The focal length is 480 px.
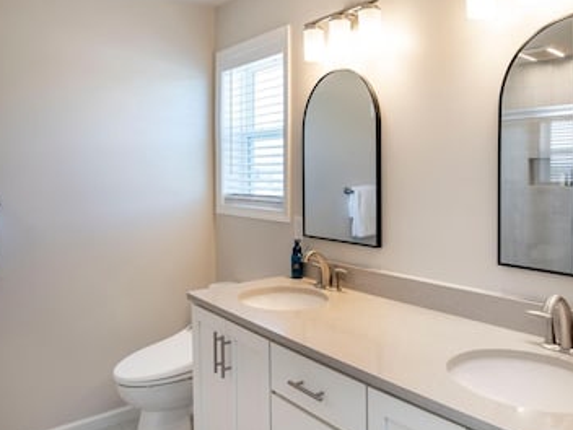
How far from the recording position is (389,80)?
191 cm

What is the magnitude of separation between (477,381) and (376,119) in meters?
1.08

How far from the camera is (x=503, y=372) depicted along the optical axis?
134 cm

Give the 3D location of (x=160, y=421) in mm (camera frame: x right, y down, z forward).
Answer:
(-580, 982, 2573)

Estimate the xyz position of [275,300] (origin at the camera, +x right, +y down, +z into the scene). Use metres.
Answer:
(-0.03, 0.38, 2.26)

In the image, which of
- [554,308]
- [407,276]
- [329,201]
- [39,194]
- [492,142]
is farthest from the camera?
[39,194]

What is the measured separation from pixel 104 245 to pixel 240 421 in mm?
1416

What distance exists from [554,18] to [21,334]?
2.78 metres

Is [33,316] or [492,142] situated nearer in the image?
[492,142]

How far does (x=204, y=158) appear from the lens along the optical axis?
3.18 meters

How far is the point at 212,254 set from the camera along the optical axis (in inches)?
128

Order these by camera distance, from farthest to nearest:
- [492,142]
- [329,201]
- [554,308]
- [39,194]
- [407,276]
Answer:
[39,194] > [329,201] > [407,276] > [492,142] > [554,308]

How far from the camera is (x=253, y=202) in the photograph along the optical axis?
285 centimetres

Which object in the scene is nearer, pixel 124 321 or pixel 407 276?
pixel 407 276

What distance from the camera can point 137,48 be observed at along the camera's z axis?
2.89m

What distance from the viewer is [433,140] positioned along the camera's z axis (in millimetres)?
1734

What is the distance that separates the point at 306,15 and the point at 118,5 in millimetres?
1153

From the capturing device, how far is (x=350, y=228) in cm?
213

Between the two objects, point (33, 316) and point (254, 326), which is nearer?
point (254, 326)

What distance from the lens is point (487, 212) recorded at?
1.56 metres

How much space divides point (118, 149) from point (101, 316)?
923 millimetres

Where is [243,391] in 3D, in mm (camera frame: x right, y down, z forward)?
(-138, 627, 1853)

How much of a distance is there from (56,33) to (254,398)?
211 centimetres
